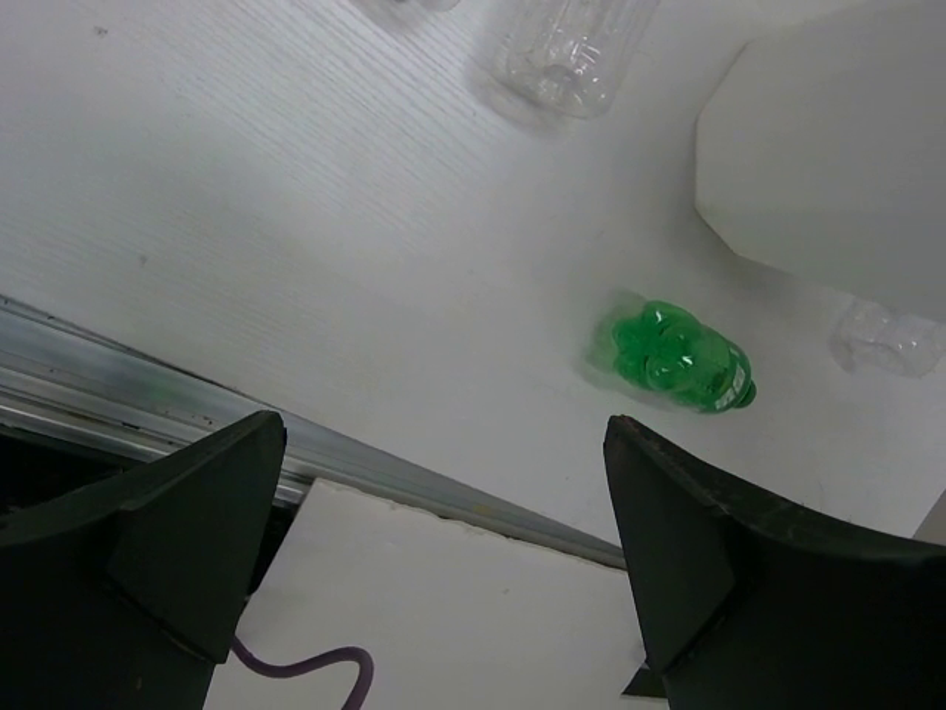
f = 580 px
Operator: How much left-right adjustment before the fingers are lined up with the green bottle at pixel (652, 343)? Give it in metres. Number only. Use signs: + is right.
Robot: 0.130
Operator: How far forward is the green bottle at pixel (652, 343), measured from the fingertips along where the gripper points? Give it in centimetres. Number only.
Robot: 17.1
